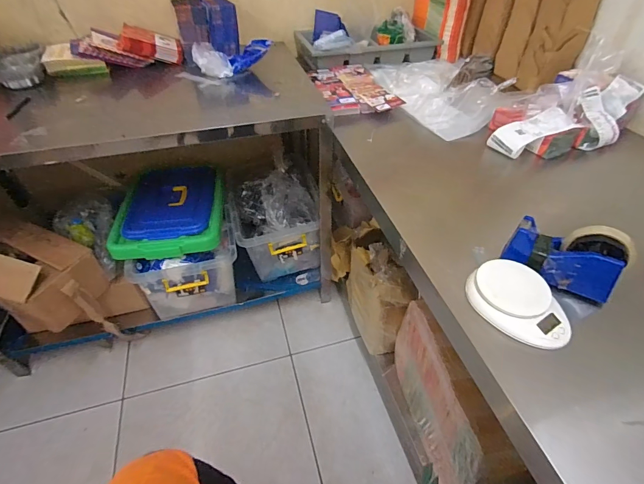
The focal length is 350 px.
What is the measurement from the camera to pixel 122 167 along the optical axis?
1500 millimetres

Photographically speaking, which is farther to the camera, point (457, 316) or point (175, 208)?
point (175, 208)

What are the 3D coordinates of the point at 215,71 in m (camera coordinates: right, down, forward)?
(-0.332, -0.533, 1.081)

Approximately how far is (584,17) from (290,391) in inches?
59.50

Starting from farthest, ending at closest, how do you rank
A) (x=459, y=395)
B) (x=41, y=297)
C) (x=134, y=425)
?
(x=134, y=425) > (x=41, y=297) > (x=459, y=395)

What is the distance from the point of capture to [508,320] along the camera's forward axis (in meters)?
0.510

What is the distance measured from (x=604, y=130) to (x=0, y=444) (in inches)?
82.01

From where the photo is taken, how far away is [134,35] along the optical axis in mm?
1127

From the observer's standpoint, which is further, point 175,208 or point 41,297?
point 175,208

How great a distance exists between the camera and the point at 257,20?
1339mm

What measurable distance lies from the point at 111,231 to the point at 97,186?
31.6 centimetres

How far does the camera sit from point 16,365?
51.39 inches

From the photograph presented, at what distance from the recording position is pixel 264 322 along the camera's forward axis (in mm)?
1478

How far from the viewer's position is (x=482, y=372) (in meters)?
0.497

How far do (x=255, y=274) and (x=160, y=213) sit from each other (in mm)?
428

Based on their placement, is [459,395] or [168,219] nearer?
[459,395]

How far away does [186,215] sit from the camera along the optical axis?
4.244ft

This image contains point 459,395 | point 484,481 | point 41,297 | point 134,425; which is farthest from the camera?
point 134,425

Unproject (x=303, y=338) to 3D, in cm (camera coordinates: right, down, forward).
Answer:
(-7.6, 39.4, 141.2)

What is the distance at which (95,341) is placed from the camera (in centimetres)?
139.2

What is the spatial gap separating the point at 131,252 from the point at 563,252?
1.179 meters

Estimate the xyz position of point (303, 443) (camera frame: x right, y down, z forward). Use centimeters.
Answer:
(-6.1, 66.2, 113.9)

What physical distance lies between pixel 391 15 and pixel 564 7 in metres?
0.621
